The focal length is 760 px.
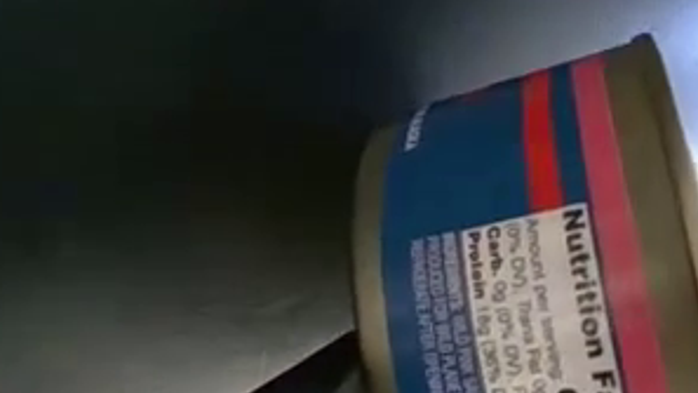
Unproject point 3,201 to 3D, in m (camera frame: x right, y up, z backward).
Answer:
(-0.042, -0.001, -0.104)

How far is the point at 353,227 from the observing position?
0.100 meters

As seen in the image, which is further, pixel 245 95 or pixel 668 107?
pixel 245 95

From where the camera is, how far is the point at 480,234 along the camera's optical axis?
89 millimetres

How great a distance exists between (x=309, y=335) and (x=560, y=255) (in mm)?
72

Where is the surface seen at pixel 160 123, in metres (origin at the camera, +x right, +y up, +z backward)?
(-0.025, 0.010, -0.114)

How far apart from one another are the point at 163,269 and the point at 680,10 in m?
0.157

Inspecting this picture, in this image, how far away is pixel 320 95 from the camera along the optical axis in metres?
0.131

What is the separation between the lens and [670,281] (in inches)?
3.10

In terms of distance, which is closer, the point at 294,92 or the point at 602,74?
the point at 602,74

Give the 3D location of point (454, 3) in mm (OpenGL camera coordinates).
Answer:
(20, 36, -145)

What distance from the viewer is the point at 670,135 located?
85mm

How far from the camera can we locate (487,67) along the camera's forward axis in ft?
0.513

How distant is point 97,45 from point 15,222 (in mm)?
25

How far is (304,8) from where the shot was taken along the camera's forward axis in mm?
124

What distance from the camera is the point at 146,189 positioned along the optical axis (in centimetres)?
11.6

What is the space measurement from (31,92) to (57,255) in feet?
0.072

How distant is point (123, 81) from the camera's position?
0.109m

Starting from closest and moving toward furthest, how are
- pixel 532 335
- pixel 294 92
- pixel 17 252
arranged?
pixel 532 335 < pixel 17 252 < pixel 294 92

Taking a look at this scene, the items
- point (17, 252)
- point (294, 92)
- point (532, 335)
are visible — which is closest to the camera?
point (532, 335)

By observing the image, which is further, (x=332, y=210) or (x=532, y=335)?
(x=332, y=210)

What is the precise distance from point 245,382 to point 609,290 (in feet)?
0.256
